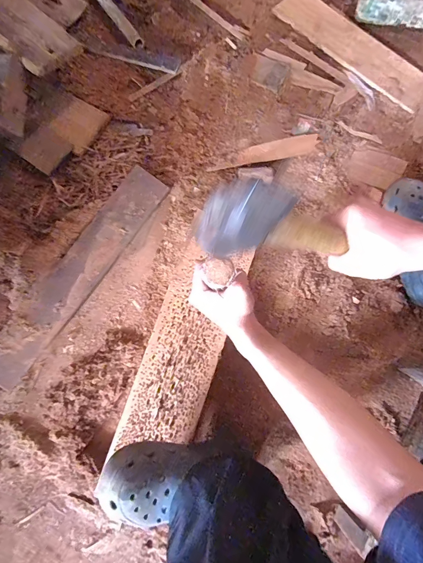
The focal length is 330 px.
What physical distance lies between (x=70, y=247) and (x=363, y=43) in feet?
2.60

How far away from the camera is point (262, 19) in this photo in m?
0.79

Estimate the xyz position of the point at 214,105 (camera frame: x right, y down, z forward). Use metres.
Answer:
(0.006, -0.398, 0.750)

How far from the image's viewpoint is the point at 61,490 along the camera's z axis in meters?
0.58

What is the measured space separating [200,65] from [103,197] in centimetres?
40.5

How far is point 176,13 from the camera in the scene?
2.665ft

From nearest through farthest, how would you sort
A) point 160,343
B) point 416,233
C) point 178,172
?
point 416,233 < point 160,343 < point 178,172

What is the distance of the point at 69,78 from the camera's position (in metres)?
0.71

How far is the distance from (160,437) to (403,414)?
0.43 meters

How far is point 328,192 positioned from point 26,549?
0.85 meters

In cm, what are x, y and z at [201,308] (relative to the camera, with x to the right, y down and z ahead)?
(-1.3, 3.4, 42.5)

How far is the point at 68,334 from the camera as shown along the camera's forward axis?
0.62 meters

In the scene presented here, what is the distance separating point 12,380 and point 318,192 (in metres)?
0.69

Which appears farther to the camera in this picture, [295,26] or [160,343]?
[295,26]

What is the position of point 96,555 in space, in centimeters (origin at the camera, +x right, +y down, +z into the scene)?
(-19.2, 45.9, 55.7)

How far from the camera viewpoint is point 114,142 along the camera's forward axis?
2.361ft

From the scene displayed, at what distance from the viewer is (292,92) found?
29.15 inches

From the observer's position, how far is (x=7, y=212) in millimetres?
663

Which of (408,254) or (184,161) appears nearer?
(408,254)

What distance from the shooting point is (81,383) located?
58.5 centimetres

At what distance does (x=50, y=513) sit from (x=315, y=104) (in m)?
0.95

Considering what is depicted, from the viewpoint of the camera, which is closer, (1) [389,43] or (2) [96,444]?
(2) [96,444]

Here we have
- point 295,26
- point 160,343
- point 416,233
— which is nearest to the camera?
point 416,233
